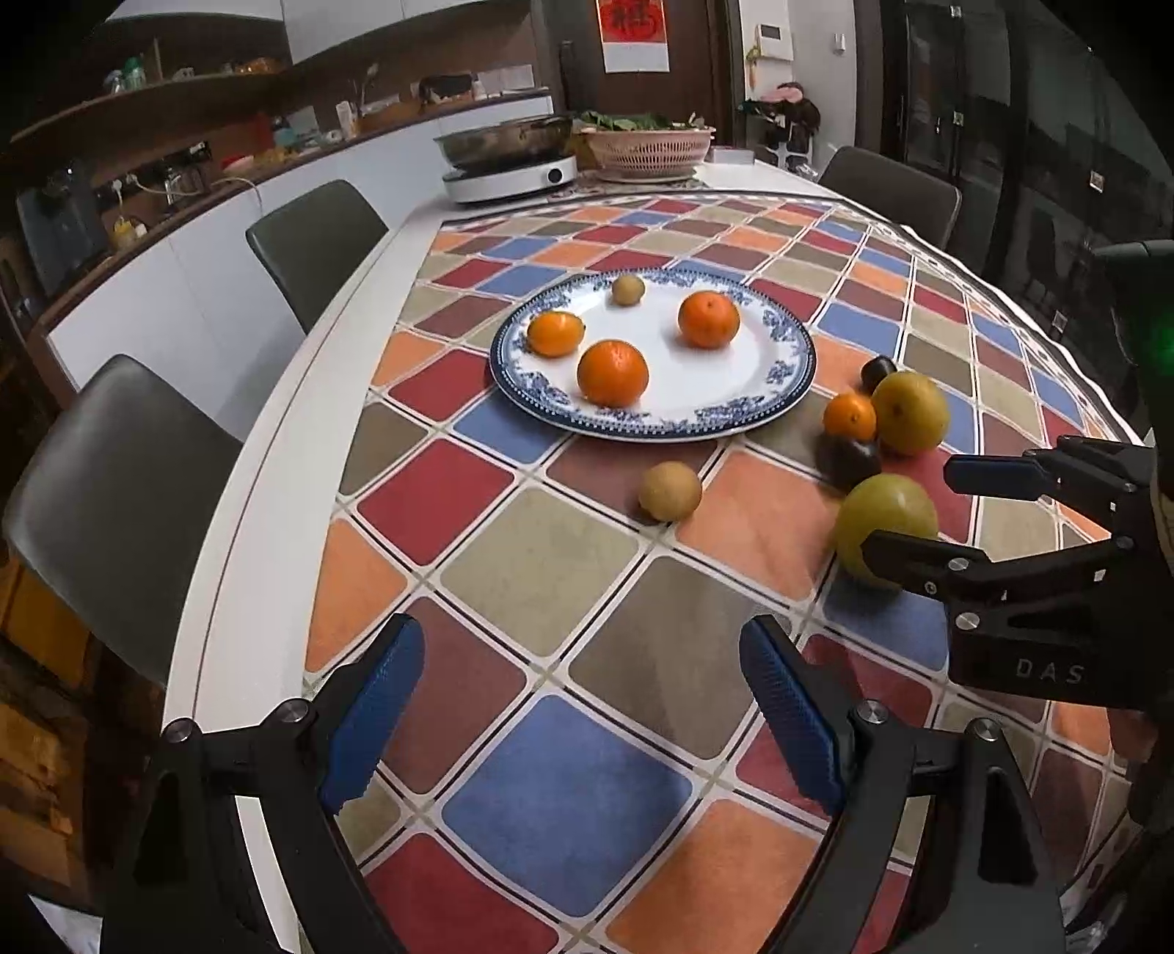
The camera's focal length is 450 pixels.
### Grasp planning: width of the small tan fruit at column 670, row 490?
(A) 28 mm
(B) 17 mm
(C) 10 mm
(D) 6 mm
A

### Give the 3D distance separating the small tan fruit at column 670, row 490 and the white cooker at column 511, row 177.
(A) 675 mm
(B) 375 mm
A

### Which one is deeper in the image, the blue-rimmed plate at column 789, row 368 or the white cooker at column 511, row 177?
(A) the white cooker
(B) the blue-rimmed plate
A

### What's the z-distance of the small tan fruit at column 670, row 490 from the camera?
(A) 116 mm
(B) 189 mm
B

